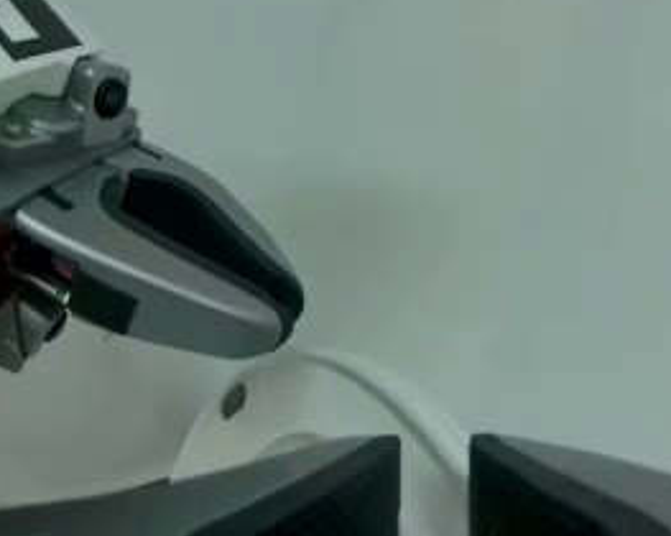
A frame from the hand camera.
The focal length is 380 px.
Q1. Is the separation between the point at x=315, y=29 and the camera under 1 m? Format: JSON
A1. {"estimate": true}

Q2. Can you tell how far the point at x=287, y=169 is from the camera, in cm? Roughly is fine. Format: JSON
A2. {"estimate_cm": 56}

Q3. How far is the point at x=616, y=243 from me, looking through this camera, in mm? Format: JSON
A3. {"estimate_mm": 270}

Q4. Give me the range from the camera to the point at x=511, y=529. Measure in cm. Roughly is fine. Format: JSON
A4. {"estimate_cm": 8}

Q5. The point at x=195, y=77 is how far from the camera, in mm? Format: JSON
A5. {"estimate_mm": 674}

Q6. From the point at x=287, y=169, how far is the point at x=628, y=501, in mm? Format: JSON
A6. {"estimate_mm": 556}

